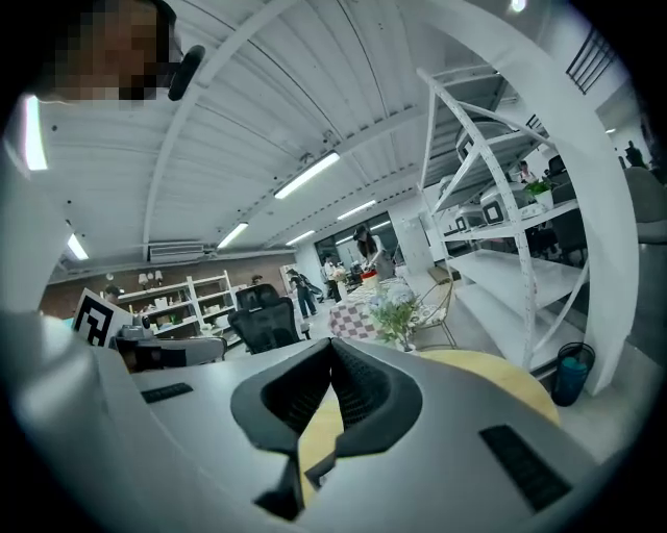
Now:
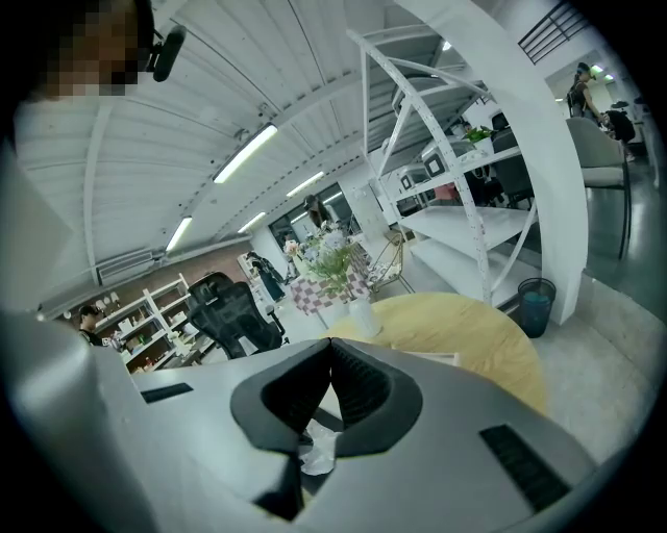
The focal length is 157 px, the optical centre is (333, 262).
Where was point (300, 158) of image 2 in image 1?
[356, 185]
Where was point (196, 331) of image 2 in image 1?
[226, 326]
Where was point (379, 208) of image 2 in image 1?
[427, 243]
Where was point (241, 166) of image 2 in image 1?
[300, 185]
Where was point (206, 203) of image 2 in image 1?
[263, 214]
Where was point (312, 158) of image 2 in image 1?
[366, 186]
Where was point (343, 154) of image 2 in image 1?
[396, 185]
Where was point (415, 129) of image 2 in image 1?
[476, 172]
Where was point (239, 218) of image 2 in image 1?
[289, 231]
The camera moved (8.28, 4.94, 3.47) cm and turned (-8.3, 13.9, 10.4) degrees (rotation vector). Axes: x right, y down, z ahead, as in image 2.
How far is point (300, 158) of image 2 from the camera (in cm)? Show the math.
In image 1: (356, 185)
Lens distortion: too large to triangulate
Depth: about 335.9 cm
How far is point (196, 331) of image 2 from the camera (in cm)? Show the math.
In image 1: (226, 326)
Lens distortion: too large to triangulate
Depth: about 285.3 cm
